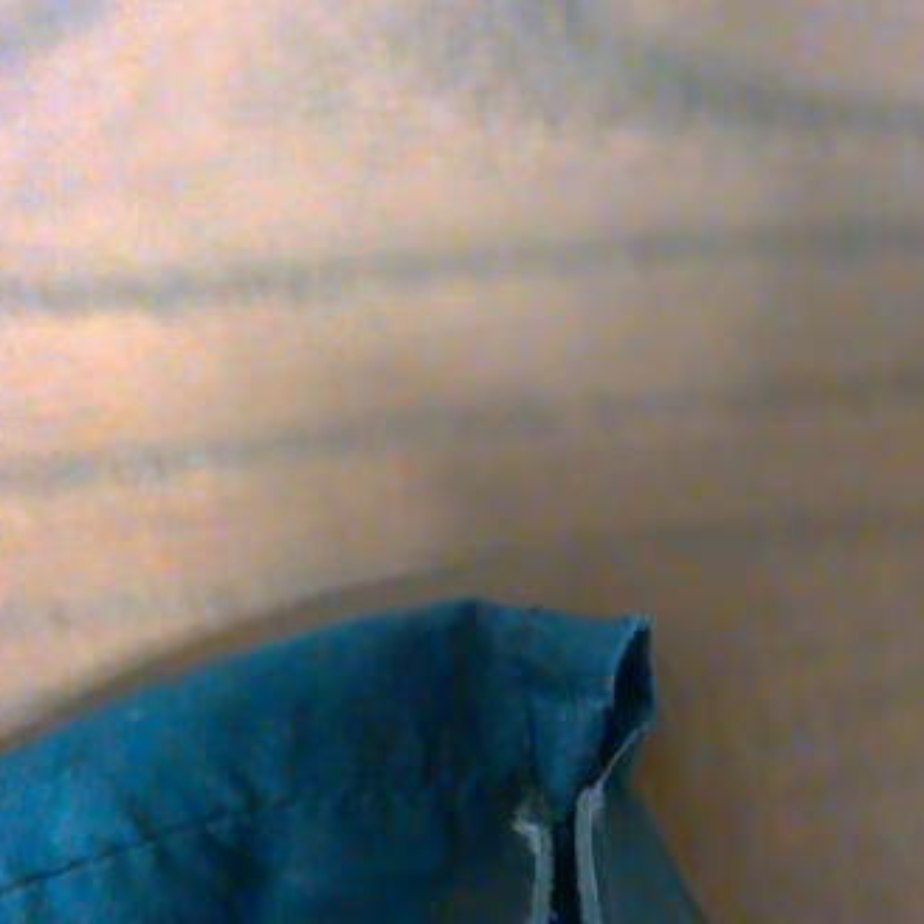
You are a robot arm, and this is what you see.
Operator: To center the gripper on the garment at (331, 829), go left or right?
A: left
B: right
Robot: A
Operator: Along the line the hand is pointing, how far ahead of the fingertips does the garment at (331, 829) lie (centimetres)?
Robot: 0.6 cm.
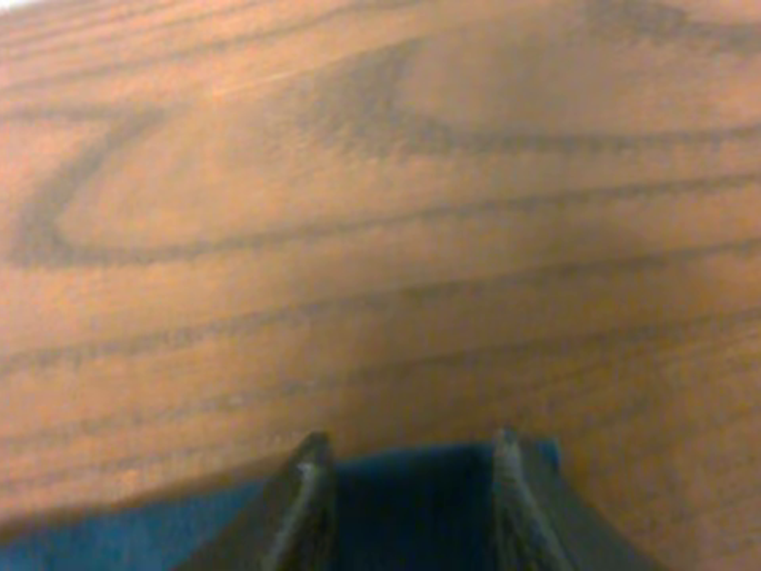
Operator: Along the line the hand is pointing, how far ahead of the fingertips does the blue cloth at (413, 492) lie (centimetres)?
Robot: 0.6 cm.
